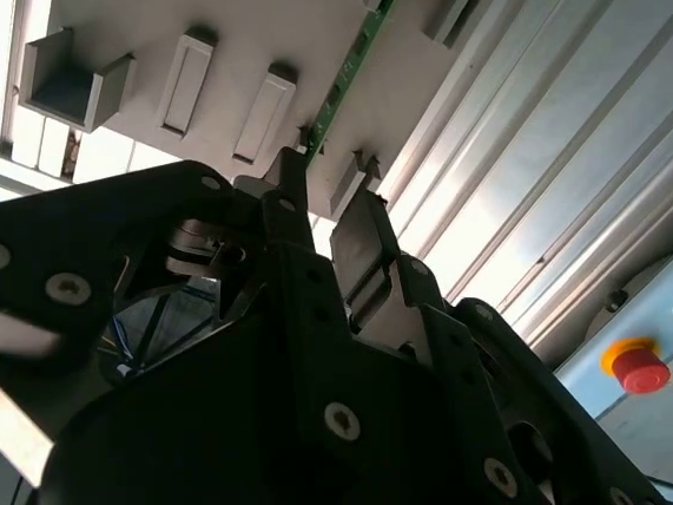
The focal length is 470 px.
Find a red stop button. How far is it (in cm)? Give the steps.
Pixel: (640, 372)
Endpoints: (621, 383), (659, 359)
Size in the image = sqrt((659 - 621)**2 + (383 - 359)**2) = 45 px
Physical size ~ 2.7 cm
Depth = focal length * physical size / size in the image = 470 * 2.7 / 45 = 28.2 cm
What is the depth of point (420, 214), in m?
0.31
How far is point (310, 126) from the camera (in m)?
0.27
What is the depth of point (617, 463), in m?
0.09
